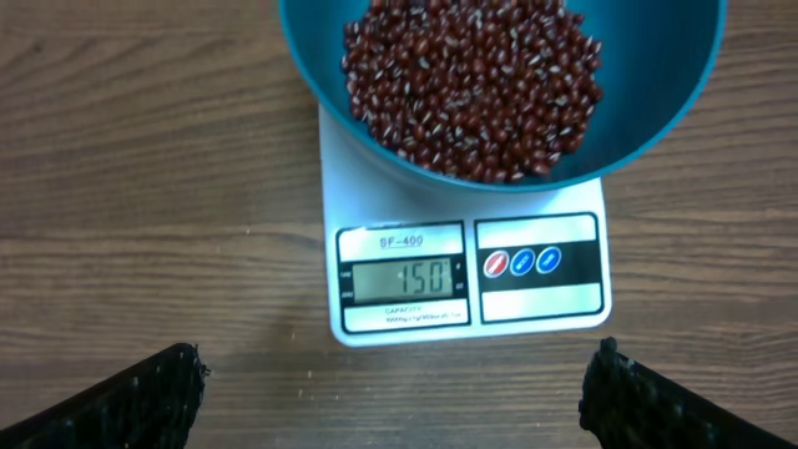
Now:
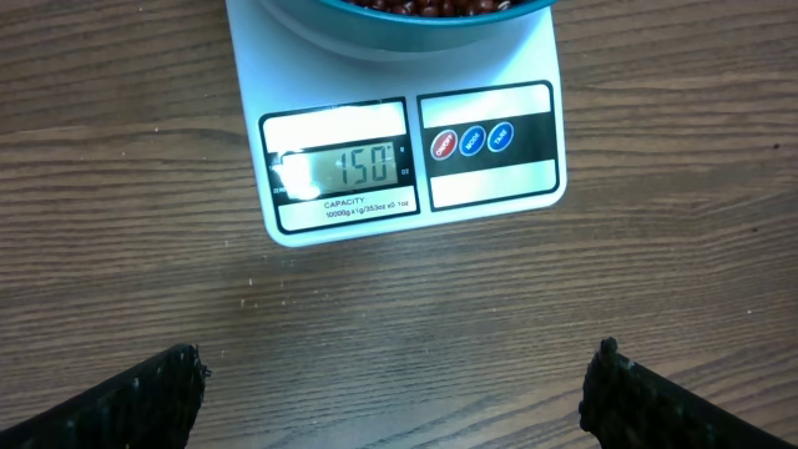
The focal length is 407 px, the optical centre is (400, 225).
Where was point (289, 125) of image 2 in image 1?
[361, 238]
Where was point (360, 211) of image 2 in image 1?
[417, 319]
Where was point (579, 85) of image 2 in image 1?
[623, 214]
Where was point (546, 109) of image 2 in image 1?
[592, 237]
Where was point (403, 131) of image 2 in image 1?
[459, 250]
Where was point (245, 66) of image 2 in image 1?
[329, 188]
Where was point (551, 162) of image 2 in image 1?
[596, 286]
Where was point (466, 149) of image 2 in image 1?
[517, 269]
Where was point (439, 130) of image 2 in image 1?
[492, 251]
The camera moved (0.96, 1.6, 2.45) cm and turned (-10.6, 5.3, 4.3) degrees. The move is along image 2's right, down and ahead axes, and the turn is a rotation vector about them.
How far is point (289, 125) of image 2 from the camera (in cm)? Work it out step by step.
In image 1: (361, 238)
Lens distortion: small
With the camera's turn undone = (361, 238) rotated by (10.6, -5.3, -4.3) degrees = (320, 166)
Shift in y = 166 - 125 = 41 px
Pixels from centre = 166 - 225 = -59 px
Depth = (focal length * move down - pixels from centre * move ahead) / shift = (407 * 1.6 - (-59) * 2.45) / 41 = (651.2 - (-144.55)) / 41 = 795.75 / 41 = 19.4 cm
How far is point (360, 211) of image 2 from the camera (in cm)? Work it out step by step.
In image 1: (417, 319)
Lens distortion: small
With the camera's turn undone = (417, 319) rotated by (10.6, -5.3, -4.3) degrees = (383, 242)
Shift in y = 242 - 211 = 31 px
Pixels from centre = 242 - 225 = 17 px
Depth = (focal length * move down - pixels from centre * move ahead) / shift = (407 * 1.6 - 17 * 2.45) / 31 = (651.2 - 41.65) / 31 = 609.55 / 31 = 19.7 cm
